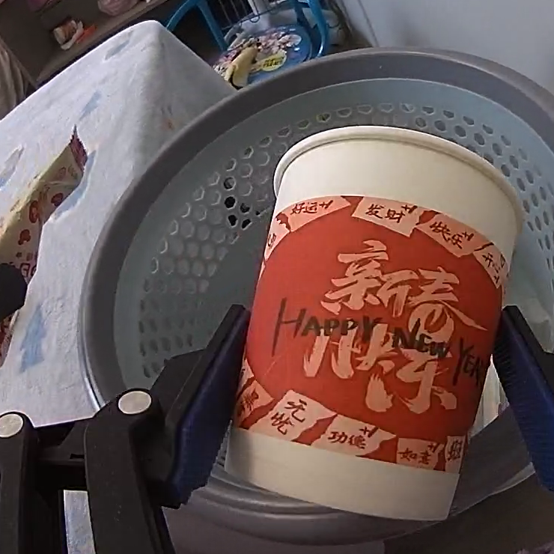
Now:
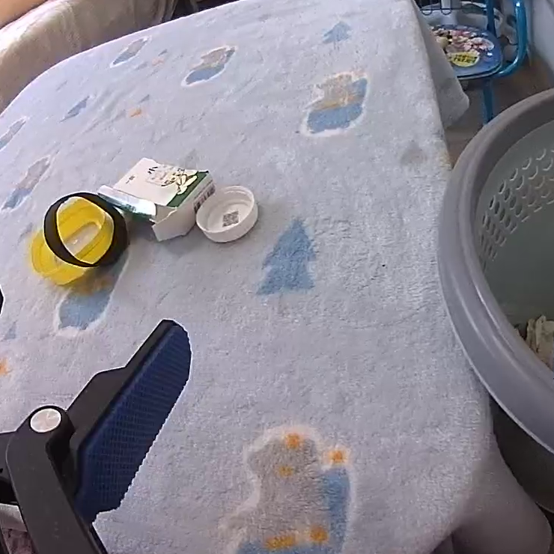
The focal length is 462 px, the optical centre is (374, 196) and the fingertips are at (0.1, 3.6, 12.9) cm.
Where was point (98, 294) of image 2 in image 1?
out of view
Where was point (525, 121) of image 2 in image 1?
[177, 155]
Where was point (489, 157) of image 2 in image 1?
[125, 219]
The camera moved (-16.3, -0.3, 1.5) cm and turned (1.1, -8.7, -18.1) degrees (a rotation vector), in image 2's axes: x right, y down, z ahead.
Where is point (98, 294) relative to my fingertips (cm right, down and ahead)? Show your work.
In image 1: out of view, so can't triangulate
Estimated depth ≈ 25.7 cm
Right of the camera ≈ -18.0 cm
Down from the camera ≈ 6.4 cm
From the fingertips = (right, down, depth) - fingertips = (-18.0, 6.4, 25.7) - (0.1, 3.6, 12.9) = (-18.1, 2.8, 12.8) cm
Is that point where the fingertips would close? no
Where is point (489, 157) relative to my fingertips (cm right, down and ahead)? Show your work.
In image 1: (125, 219)
Lens distortion: too large to triangulate
Estimated depth ≈ 24.4 cm
Right of the camera = (x - centre x) · depth / focal length = (489 - 374) · 24.4 / 462 = 6.1 cm
Down from the camera = (y - centre y) · depth / focal length = (157 - 196) · 24.4 / 462 = -2.1 cm
From the fingertips = (right, down, depth) - fingertips = (6.1, -2.1, 24.4) - (0.1, 3.6, 12.9) = (6.0, -5.7, 11.5) cm
Is that point where the fingertips would close? no
